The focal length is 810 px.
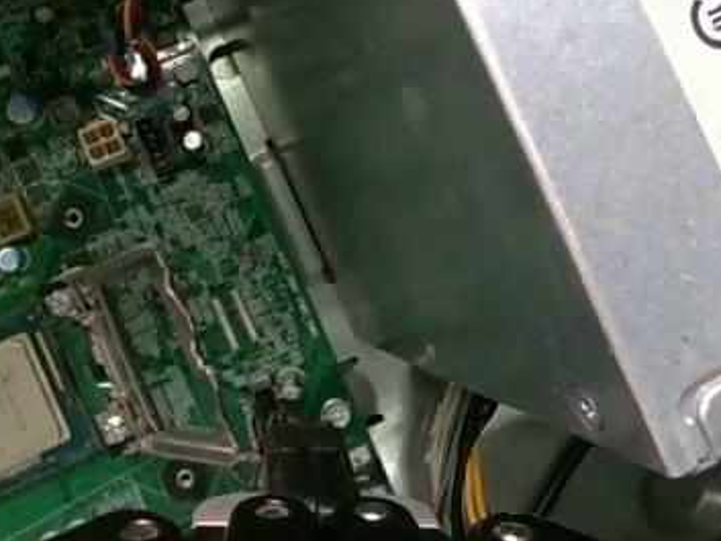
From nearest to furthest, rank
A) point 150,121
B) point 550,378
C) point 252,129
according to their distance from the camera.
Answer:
point 550,378
point 150,121
point 252,129

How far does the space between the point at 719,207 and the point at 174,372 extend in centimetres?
15.8

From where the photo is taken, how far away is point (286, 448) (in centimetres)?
14.8

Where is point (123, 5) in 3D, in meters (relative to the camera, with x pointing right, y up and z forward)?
(-0.060, 0.068, 0.197)

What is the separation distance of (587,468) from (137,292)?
0.141 meters

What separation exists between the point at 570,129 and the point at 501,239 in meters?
0.020

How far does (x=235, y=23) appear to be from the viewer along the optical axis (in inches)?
8.04

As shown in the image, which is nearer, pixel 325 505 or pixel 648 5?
pixel 648 5

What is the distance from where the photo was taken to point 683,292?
0.288 feet

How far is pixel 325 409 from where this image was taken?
224mm

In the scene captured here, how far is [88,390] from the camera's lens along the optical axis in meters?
0.210

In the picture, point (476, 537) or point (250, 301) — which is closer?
point (476, 537)

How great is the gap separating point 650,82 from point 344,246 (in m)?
0.118

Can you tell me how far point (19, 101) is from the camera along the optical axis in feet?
0.649

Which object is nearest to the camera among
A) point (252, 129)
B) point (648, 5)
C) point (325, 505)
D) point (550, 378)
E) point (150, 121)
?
point (648, 5)

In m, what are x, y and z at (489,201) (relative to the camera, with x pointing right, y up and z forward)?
(0.015, 0.008, 0.099)

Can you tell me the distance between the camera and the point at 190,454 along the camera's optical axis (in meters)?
0.217

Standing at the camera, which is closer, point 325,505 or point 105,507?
point 325,505

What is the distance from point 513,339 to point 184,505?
0.135m

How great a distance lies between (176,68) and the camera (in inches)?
8.38

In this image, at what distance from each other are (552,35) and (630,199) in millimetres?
19

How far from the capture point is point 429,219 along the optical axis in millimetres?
124

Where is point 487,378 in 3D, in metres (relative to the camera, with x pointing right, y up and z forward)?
(0.020, -0.017, 0.133)
